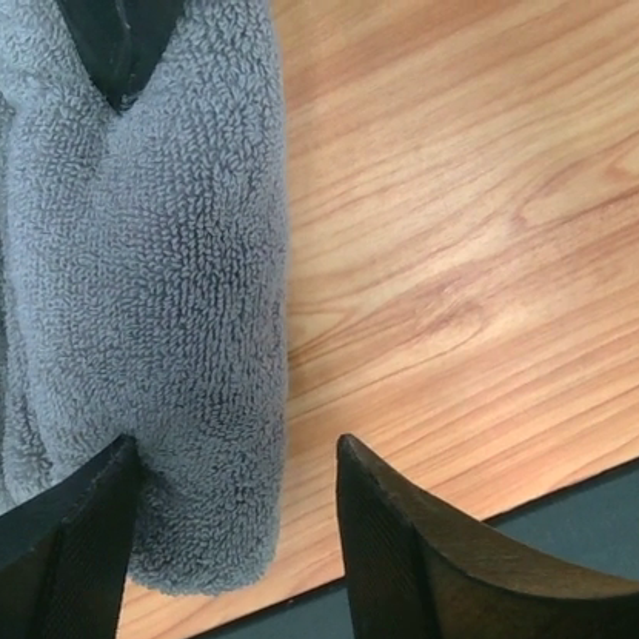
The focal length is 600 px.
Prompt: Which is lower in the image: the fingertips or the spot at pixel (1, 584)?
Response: The spot at pixel (1, 584) is lower in the image.

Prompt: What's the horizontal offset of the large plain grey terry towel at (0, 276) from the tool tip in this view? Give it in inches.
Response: Around 2.4 in to the left.

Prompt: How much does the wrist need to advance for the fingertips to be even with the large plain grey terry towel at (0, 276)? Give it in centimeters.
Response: That'd be 3.7 cm.

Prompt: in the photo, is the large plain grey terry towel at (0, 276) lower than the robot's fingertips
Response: No.

